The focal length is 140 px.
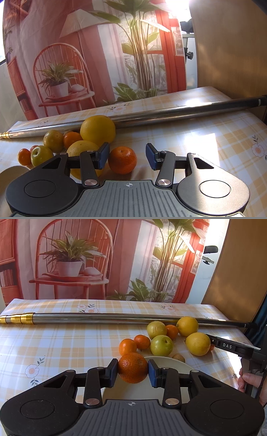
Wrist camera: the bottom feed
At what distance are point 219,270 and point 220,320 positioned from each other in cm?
30.9

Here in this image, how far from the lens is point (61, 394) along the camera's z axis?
0.060 meters

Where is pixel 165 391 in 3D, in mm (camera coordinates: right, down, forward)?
(19, 36, 70)

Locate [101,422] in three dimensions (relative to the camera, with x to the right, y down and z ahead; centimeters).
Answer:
(-1.3, 3.9, 4.5)

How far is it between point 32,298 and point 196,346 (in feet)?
2.807

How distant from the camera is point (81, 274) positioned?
0.631 metres

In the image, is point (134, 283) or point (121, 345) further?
point (134, 283)

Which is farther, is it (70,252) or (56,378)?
(70,252)

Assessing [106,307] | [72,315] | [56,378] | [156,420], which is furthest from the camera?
[106,307]

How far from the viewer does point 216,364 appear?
0.951 feet

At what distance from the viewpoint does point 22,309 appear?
319 mm

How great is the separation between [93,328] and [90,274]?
1.479 feet

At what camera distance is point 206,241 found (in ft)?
1.888

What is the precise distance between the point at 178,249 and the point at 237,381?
0.660m

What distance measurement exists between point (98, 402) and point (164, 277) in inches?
29.44

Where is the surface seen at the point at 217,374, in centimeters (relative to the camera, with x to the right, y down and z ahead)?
(20.0, 11.0, 26.2)

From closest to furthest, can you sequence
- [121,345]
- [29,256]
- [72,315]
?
1. [121,345]
2. [72,315]
3. [29,256]

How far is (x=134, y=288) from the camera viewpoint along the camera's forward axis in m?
0.741

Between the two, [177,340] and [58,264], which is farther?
[58,264]

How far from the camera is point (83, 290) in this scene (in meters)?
0.688

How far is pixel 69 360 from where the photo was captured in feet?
0.760

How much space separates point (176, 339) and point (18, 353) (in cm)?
38.1

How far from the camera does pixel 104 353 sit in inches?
10.36
